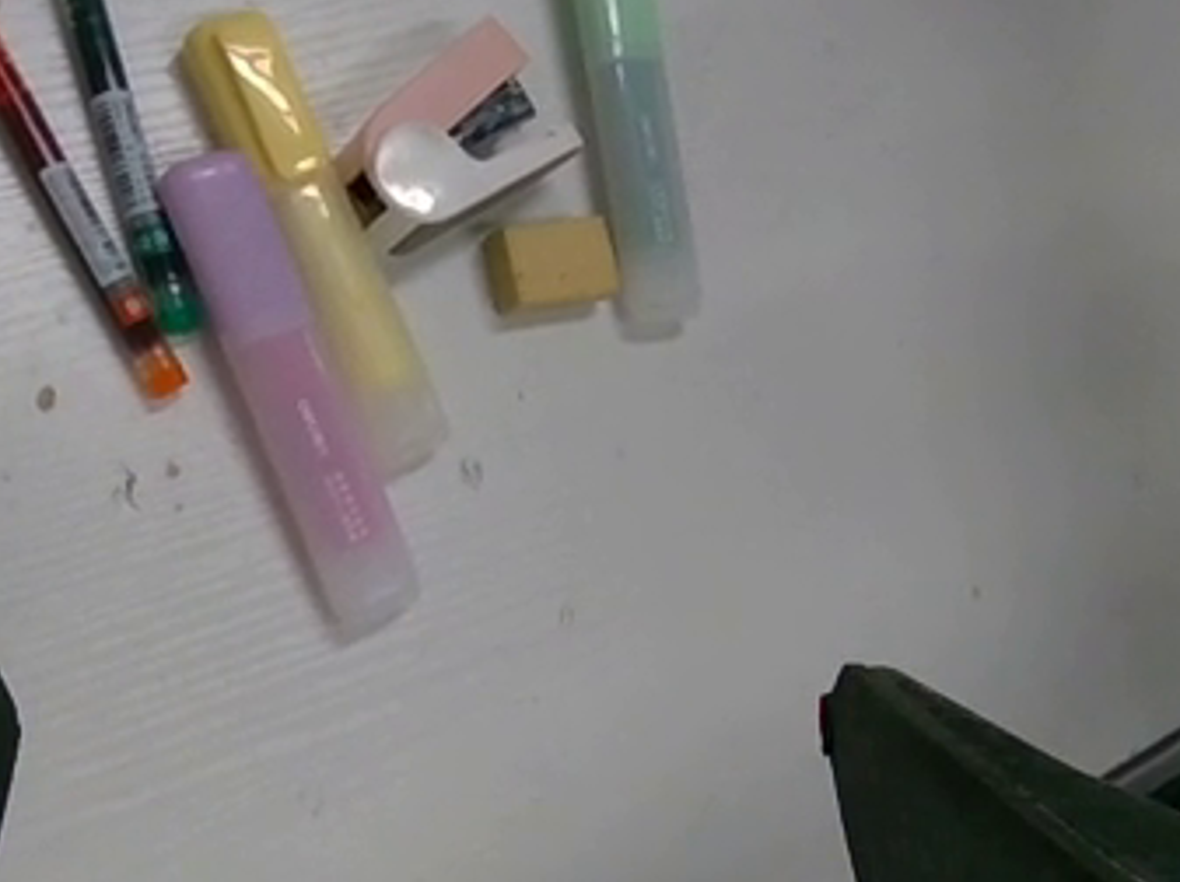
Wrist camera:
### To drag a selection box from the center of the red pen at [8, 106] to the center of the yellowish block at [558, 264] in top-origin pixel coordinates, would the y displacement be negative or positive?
Positive.

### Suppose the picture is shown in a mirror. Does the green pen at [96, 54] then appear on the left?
No.

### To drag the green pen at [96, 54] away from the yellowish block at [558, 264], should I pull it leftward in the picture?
Yes.

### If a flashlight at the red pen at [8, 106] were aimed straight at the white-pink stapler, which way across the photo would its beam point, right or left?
Right.

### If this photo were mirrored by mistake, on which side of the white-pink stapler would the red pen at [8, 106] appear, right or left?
Right.

